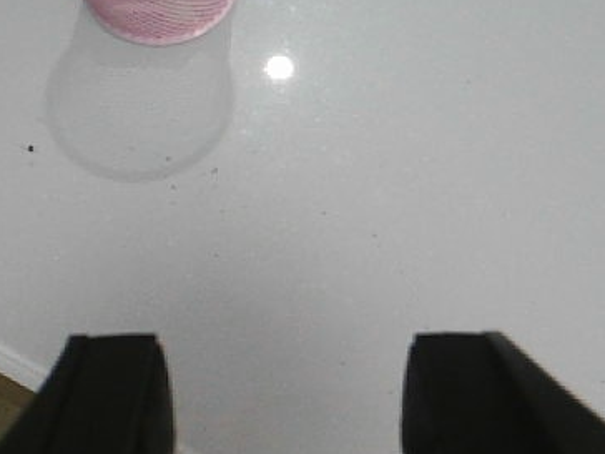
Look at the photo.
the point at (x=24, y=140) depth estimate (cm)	38.7
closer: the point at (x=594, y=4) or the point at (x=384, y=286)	point at (x=384, y=286)
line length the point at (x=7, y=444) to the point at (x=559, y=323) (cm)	31.4
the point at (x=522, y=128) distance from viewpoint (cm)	40.5
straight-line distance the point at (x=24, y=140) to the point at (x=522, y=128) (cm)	24.2
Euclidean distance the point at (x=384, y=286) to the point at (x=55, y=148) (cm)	16.8
